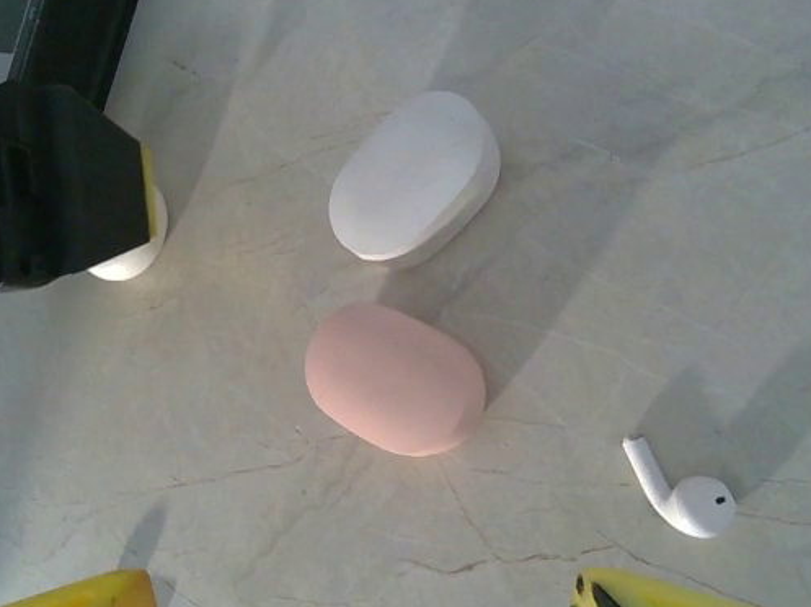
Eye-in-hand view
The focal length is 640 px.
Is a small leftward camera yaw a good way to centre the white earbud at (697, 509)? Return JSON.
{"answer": "no"}
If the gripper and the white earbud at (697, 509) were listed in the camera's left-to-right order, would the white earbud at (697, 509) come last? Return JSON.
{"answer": "yes"}
